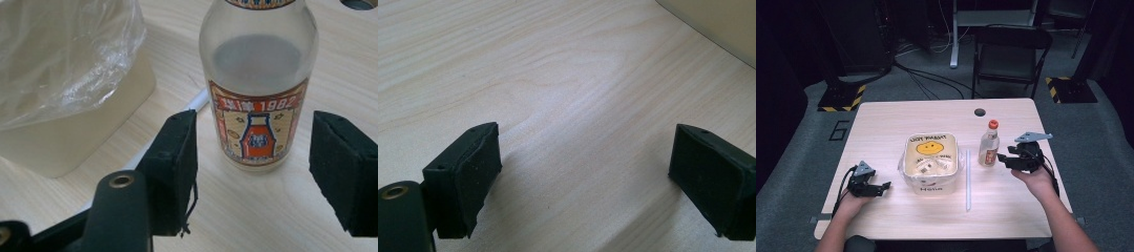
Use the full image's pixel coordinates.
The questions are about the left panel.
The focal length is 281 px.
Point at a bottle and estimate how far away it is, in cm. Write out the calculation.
Location: (257, 80)
Edges: (202, 63), (313, 63)
Size in pixels = 313 − 202 = 111 px
True size ≈ 5.6 cm
Distance from the camera = focal length × true size ÷ size in pixels = 281 × 5.6 ÷ 111 = 14.2 cm
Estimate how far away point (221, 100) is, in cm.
15.5
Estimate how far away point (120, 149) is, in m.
0.251
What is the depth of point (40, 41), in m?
0.163
